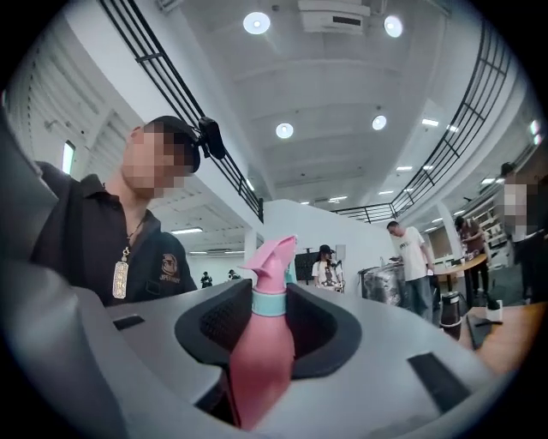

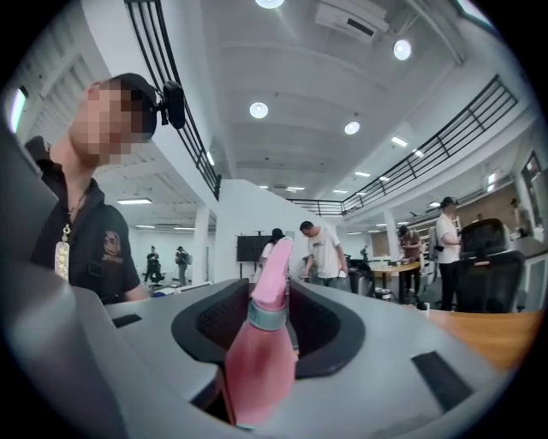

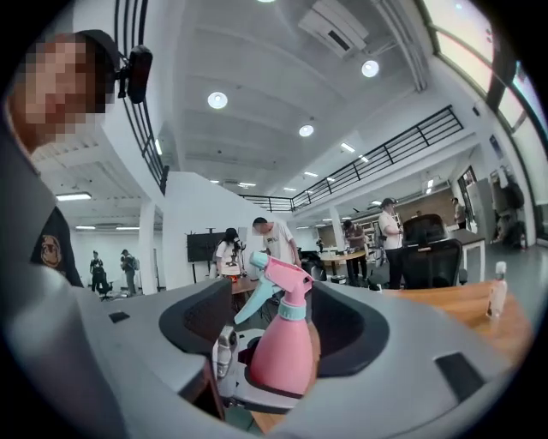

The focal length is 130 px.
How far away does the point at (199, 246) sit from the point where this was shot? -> 9.1ft
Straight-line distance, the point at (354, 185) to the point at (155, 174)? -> 18.3ft
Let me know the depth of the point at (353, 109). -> 9.5ft
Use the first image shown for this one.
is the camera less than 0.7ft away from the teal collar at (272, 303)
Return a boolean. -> true
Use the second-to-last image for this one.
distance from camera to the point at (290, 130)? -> 12.3ft
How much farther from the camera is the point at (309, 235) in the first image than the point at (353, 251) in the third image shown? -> 4.0ft
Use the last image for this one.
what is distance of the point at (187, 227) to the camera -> 9.3ft
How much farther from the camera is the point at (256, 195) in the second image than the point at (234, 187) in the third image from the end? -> 3.3ft
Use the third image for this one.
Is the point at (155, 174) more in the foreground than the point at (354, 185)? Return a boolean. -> true
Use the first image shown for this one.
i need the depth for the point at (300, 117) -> 11.7ft
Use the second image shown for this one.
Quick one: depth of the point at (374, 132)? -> 10.5ft
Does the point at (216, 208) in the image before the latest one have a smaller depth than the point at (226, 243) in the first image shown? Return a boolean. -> true
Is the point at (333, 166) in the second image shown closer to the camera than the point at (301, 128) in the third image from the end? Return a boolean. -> false
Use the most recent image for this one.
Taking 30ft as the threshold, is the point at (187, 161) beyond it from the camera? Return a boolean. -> false
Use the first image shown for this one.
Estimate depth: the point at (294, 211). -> 13.1ft
